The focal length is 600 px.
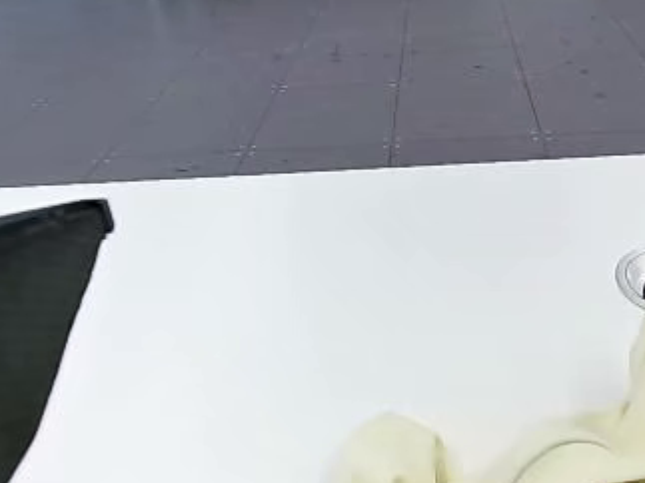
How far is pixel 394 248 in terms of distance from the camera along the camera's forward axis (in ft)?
1.420

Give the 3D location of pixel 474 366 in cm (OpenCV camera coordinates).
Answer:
(8.4, 7.0, 33.3)

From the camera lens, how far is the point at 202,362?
1.261ft

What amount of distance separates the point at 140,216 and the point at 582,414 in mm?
383

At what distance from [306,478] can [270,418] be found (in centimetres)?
4.6

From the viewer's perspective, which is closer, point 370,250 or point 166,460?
point 166,460

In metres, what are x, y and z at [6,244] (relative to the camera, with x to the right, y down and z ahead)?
(-0.039, 0.000, 0.088)

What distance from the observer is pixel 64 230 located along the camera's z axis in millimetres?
100

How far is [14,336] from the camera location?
8.9 cm

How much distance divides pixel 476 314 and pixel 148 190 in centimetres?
33.2

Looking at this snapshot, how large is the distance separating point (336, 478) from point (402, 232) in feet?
0.649

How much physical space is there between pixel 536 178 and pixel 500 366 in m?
0.201

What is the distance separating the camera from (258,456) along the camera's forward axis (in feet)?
1.048

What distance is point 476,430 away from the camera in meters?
0.297

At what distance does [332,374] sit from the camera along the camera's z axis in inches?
13.87

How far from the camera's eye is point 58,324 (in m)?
0.099

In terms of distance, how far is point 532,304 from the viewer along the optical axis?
1.182 feet

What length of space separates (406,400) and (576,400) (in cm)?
8.9

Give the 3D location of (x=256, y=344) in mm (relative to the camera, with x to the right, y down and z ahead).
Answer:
(-38, 62, 386)
